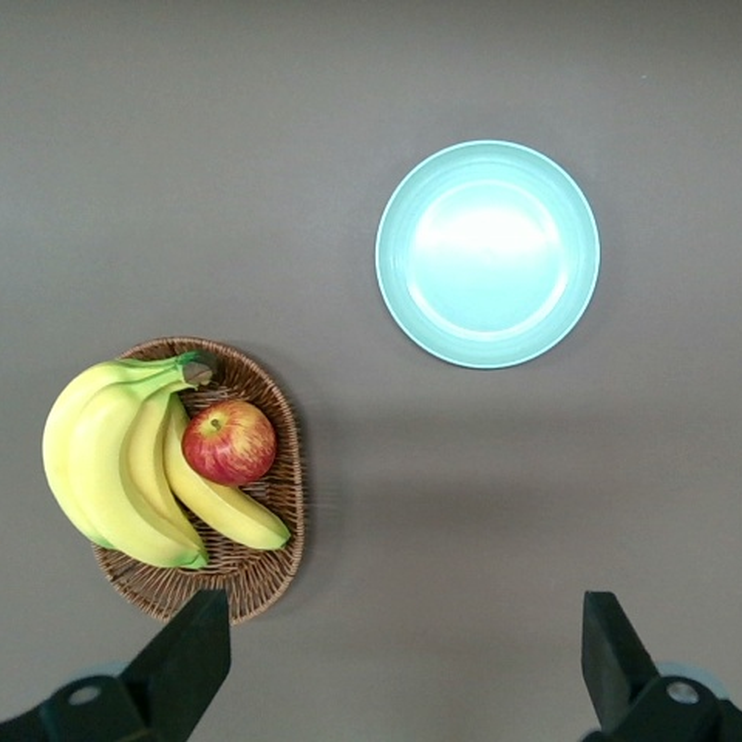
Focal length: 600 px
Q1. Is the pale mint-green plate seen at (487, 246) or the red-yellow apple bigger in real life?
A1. the pale mint-green plate

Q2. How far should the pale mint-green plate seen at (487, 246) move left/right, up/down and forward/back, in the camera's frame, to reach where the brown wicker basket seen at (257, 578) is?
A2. left: 0.220 m, down: 0.313 m, forward: 0.034 m

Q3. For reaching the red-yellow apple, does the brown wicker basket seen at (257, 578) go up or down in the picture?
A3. up

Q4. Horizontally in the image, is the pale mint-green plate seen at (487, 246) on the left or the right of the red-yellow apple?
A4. right

